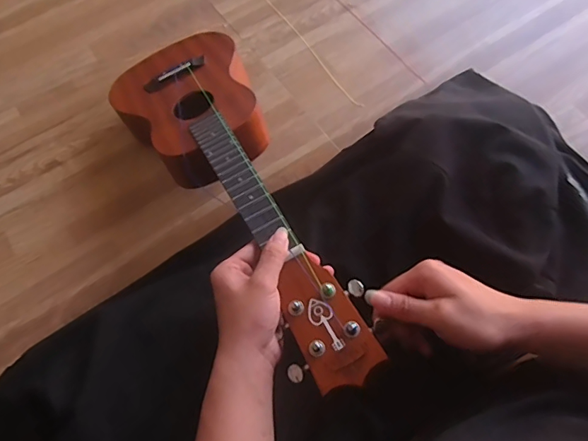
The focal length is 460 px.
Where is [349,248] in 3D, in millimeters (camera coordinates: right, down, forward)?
(58, 29, 488)

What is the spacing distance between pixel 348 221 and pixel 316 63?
40.3cm

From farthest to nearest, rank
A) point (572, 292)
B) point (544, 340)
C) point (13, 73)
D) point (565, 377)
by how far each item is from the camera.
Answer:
point (13, 73), point (572, 292), point (565, 377), point (544, 340)

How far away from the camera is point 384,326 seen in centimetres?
43.4

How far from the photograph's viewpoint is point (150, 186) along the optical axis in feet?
2.290

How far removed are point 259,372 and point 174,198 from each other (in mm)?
378

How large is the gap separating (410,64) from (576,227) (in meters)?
0.433

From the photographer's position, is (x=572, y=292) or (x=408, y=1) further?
(x=408, y=1)

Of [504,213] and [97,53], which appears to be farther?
[97,53]

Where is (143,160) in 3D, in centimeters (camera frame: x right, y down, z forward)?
(-24.0, -9.5, 71.5)

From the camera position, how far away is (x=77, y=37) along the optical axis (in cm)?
82.8

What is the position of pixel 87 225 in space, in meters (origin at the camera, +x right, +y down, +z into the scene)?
(-0.307, 0.008, 0.664)

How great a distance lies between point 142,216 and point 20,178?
213mm

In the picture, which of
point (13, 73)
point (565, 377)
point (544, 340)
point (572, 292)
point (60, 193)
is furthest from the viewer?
point (13, 73)

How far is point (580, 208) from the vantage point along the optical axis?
0.492 meters

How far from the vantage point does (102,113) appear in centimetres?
75.2

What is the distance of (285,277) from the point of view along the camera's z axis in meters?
0.422

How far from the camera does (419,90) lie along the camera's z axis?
78.8cm

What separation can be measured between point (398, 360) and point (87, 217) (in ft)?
1.613

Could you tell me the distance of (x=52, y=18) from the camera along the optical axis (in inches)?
32.93

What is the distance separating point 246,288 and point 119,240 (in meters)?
0.343

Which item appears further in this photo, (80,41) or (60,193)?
(80,41)

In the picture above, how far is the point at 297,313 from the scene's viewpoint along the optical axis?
0.411m
